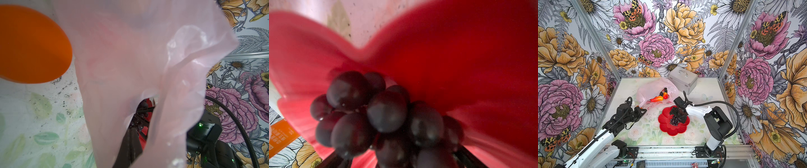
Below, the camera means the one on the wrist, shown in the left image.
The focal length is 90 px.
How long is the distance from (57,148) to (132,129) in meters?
0.178

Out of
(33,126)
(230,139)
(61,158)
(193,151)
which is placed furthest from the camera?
(230,139)

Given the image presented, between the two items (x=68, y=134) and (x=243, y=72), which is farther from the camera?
(x=243, y=72)

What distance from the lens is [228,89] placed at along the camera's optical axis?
25.51 inches

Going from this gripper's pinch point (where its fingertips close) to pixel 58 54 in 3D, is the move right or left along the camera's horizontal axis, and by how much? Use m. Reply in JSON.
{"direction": "left", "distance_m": 0.061}

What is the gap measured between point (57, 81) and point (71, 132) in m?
0.101

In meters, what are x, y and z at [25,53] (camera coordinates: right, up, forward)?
(-0.073, 0.018, 0.065)

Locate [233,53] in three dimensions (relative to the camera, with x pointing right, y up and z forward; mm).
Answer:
(730, 181, 670)

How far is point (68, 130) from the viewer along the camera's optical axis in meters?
0.189

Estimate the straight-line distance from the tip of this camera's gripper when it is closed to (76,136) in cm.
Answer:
16.9

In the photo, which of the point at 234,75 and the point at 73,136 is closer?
the point at 73,136

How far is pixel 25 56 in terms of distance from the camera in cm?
6.5

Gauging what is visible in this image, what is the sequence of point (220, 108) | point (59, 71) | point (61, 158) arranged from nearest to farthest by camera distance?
point (59, 71) < point (61, 158) < point (220, 108)

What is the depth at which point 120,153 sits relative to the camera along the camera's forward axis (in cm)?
6.5

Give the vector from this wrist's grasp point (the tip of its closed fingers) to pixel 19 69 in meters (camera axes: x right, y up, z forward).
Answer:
(-0.075, 0.058, -0.030)

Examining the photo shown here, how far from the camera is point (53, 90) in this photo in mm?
166

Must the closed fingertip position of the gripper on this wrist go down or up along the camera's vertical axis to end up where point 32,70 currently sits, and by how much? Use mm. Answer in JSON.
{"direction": "up", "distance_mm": 58}

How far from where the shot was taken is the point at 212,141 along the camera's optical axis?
0.228m

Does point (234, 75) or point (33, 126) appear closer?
point (33, 126)

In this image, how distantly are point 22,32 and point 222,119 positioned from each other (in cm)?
91.0

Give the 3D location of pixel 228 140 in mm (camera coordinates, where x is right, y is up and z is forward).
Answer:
(593, -337, 573)

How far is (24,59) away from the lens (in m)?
0.065

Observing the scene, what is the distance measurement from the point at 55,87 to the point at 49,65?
0.385 ft

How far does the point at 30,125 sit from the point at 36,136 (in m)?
0.020

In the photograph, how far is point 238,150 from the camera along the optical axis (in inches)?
21.33

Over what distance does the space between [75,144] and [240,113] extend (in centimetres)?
88.4

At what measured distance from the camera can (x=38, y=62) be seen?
7.0 cm
